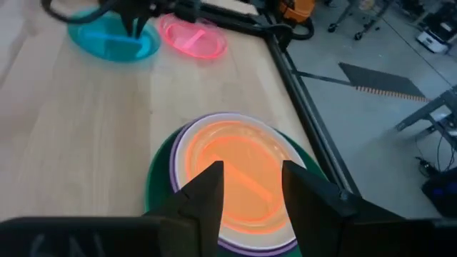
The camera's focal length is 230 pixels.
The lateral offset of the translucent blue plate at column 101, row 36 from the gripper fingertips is two hundred forty-four millimetres left.
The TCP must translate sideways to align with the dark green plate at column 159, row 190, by eighty-six millimetres left.
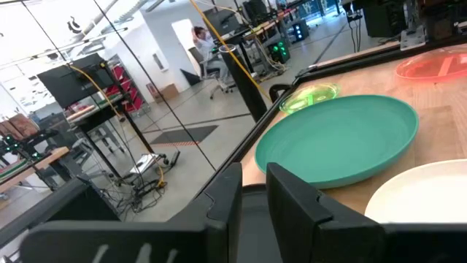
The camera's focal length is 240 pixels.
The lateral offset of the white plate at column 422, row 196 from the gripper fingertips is one hundred ninety-five millimetres right.
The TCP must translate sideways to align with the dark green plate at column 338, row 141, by one hundred sixty-three millimetres right.
